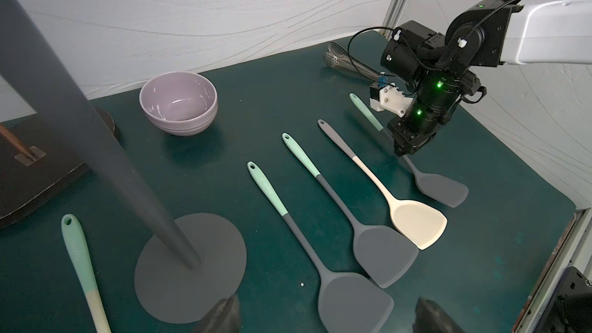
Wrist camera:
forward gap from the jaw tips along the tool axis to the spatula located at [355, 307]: 162 mm
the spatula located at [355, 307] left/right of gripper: right
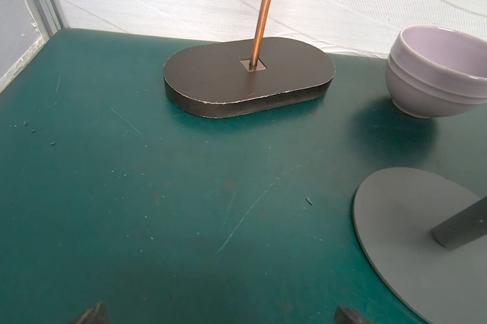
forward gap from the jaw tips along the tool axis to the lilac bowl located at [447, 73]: 179 mm
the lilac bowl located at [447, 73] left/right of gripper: right
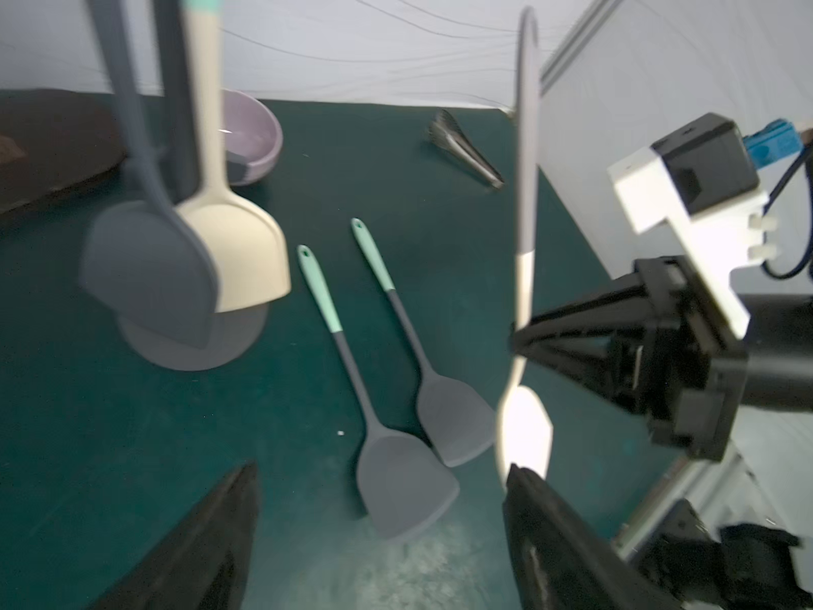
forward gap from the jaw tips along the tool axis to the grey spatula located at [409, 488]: 160 mm
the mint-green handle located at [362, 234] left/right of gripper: left
